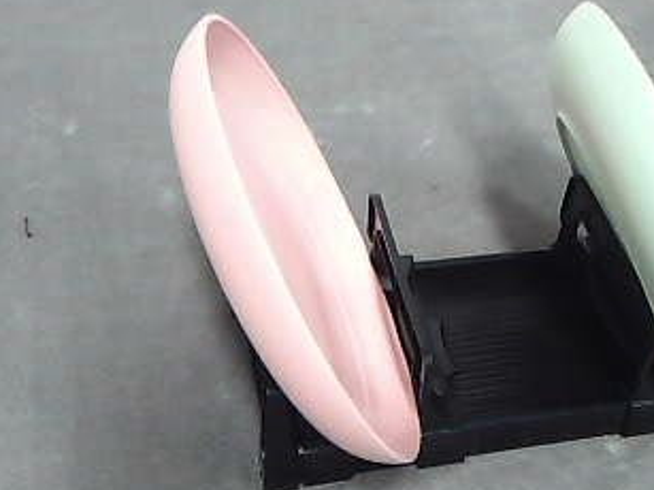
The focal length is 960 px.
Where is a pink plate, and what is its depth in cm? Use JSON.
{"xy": [341, 329], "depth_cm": 42.2}
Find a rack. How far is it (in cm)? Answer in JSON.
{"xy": [531, 346], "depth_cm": 50.2}
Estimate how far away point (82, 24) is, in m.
0.652
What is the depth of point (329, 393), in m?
0.328
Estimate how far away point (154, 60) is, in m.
0.636
